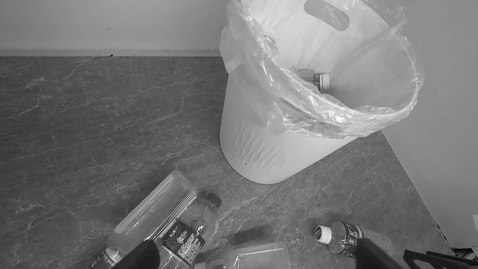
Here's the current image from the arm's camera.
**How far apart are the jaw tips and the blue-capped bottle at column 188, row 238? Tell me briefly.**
Approximately 10.6 in.

